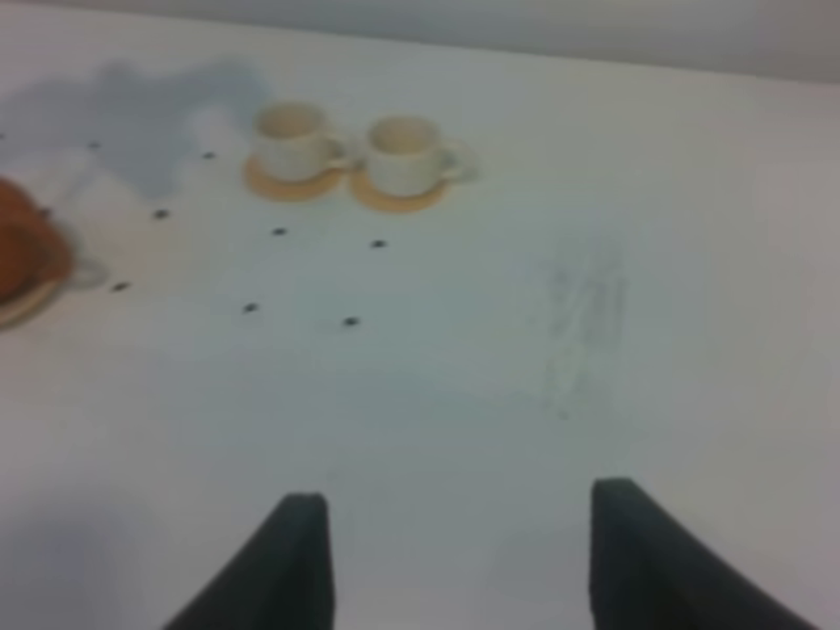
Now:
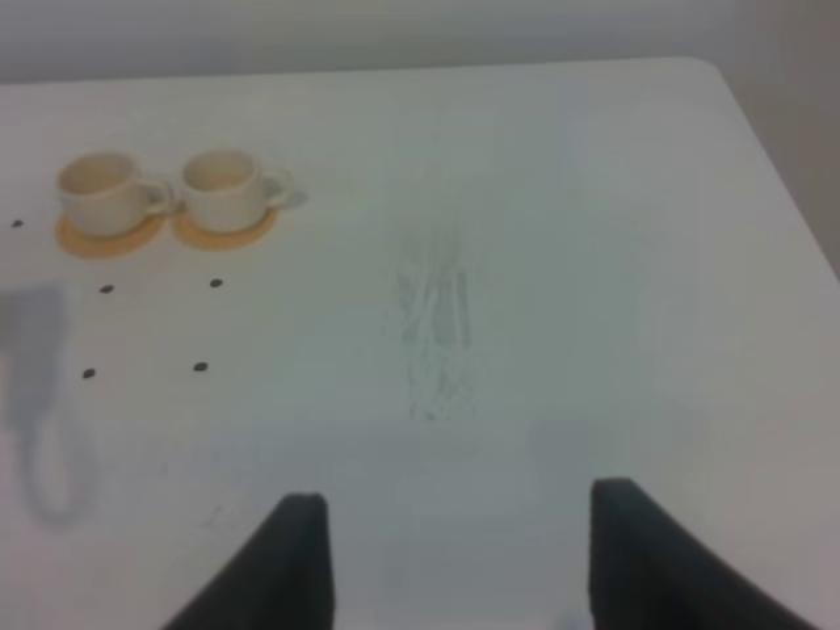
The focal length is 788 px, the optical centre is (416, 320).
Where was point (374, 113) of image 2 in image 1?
[563, 101]
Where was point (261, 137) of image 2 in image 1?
[447, 108]
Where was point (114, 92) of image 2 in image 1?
[318, 45]
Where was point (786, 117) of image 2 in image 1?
out of view
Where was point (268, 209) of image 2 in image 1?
[441, 180]
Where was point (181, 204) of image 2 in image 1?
[361, 162]
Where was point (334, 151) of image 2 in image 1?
[515, 133]
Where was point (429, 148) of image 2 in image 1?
[613, 145]
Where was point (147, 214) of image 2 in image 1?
[328, 167]
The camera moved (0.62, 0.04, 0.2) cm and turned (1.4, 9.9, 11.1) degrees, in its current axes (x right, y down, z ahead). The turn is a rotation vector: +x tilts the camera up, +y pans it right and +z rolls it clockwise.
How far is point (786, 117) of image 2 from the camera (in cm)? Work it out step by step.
Match in image 1: out of view, so can't triangulate
Estimated depth ≈ 71.2 cm
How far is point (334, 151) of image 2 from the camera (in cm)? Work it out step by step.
Match in image 1: (515, 133)
Lens distortion: small
Corrected for the turn = (515, 133) rotated by (-1.4, -9.9, -11.1) degrees = (343, 151)
Parallax in x = 343 − 334 = 9 px, too small to triangulate
Estimated depth ≈ 53.3 cm
